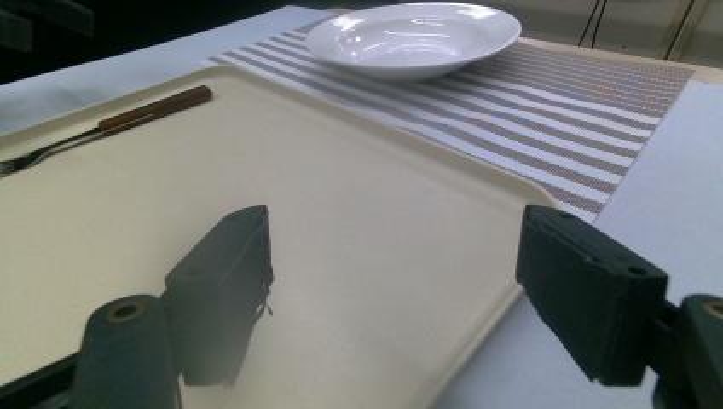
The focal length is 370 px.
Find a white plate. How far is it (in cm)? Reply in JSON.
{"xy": [403, 41], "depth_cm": 42.6}
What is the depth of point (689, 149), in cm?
23.8
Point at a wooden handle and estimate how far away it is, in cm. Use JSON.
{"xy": [200, 94], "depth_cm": 34.4}
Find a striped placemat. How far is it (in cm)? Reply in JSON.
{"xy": [553, 115], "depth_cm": 28.7}
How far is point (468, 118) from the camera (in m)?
0.29
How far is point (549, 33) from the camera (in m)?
1.32
